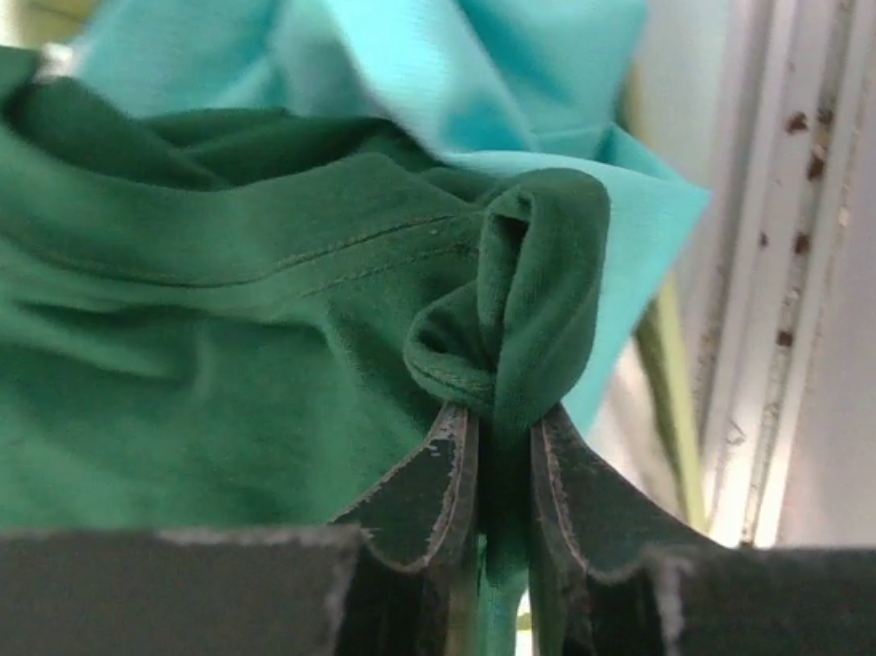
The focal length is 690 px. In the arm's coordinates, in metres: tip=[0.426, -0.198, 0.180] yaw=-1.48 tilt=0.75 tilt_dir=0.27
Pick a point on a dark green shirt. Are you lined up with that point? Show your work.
Dark green shirt: at (151, 351)
Going straight down, the gripper lands at: (513, 384)
Gap right in the image ≈ -0.092 m
Gap up in the image ≈ 0.005 m
Image right, in the arm's axes = (cos(yaw), sin(yaw)) = (cos(-1.48), sin(-1.48)) = (0.091, -0.996)
Image up, in the arm's axes = (-sin(yaw), cos(yaw)) = (0.996, 0.091)
Move = gap right · image right + gap up · image up = -0.092 · (0.091, -0.996) + 0.005 · (0.996, 0.091) = (-0.003, 0.092) m
New position = tip + move = (0.426, -0.198) + (-0.003, 0.092) = (0.423, -0.106) m
Length of the move = √((-0.003)² + 0.092²) = 0.092 m
Lined up (within 0.02 m)? 0.092 ≥ 0.02, so no
